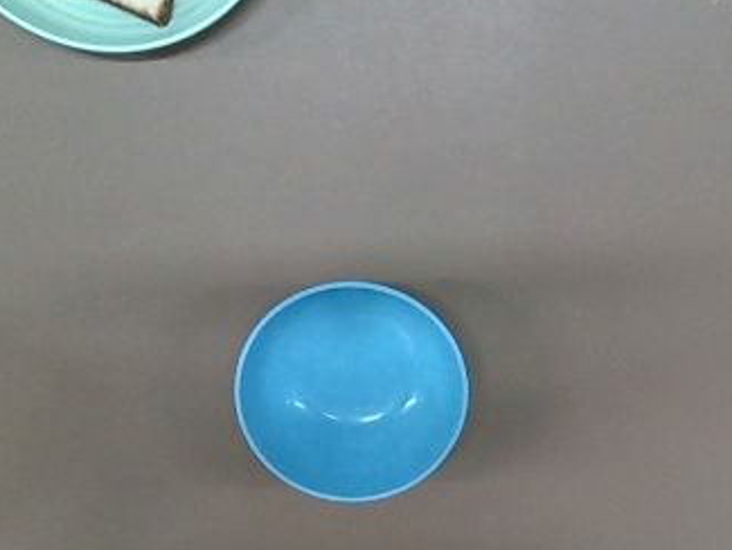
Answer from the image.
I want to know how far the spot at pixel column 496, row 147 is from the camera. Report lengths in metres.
0.523
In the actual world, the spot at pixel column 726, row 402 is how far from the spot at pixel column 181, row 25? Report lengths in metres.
0.406
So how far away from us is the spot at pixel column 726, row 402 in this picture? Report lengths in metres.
0.548
